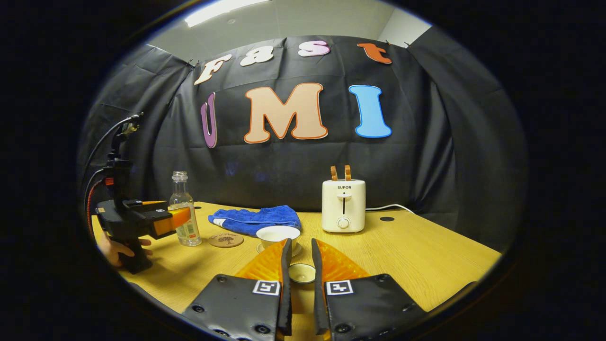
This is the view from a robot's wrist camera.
Looking at point [255, 87] and point [402, 187], the one further back is point [255, 87].
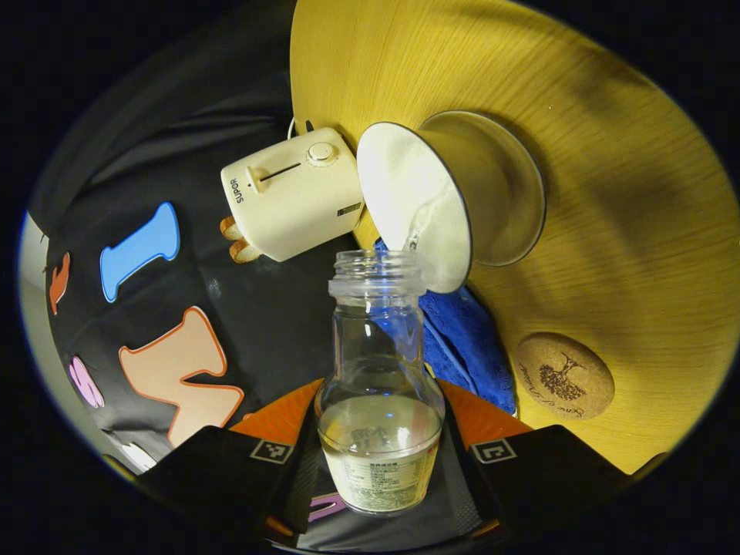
Looking at point [241, 394] and point [292, 119], the one further back is point [292, 119].
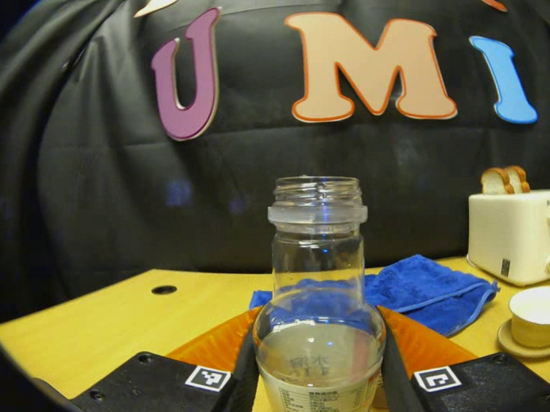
Looking at point [292, 226] and point [367, 25], the one further back is point [367, 25].
